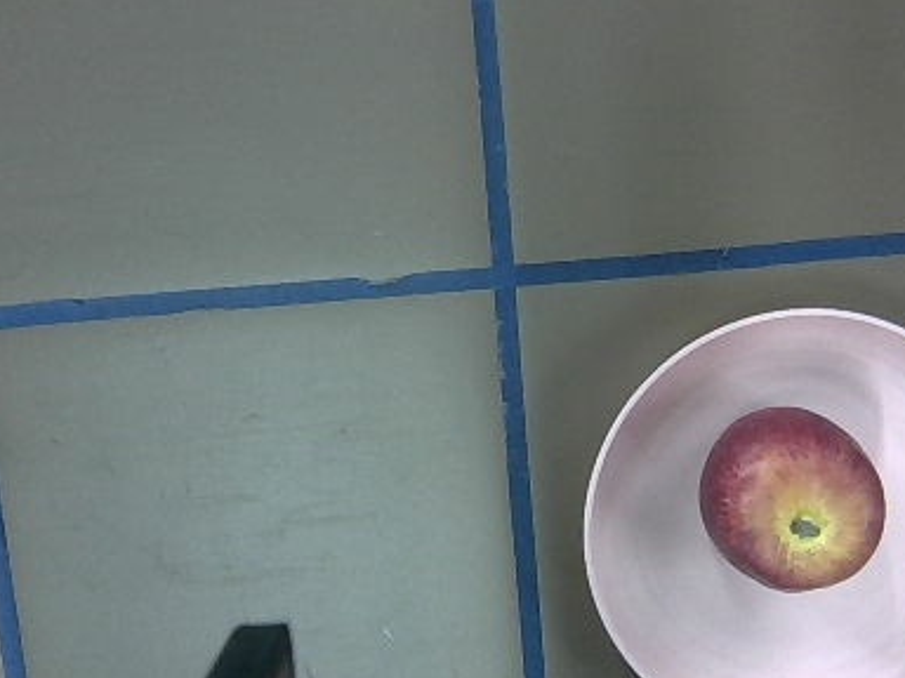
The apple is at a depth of 434 mm.
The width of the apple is 73 mm.
